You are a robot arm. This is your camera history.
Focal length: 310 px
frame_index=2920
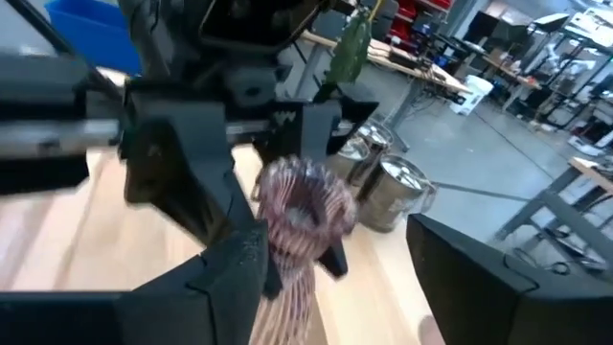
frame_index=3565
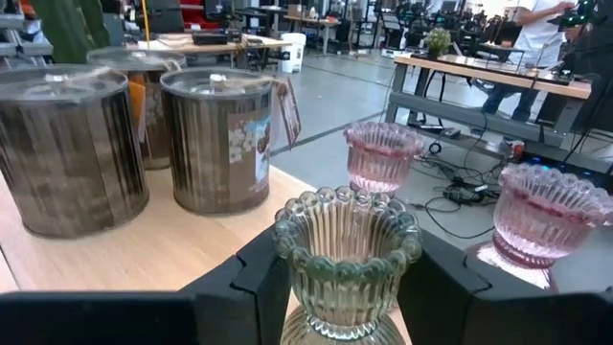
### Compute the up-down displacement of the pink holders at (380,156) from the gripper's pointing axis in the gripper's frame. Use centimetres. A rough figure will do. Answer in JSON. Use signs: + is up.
{"up_cm": 1}

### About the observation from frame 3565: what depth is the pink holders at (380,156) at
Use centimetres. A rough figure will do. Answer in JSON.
{"value_cm": 15}

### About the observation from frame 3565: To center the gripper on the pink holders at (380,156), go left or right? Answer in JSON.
{"value": "right"}

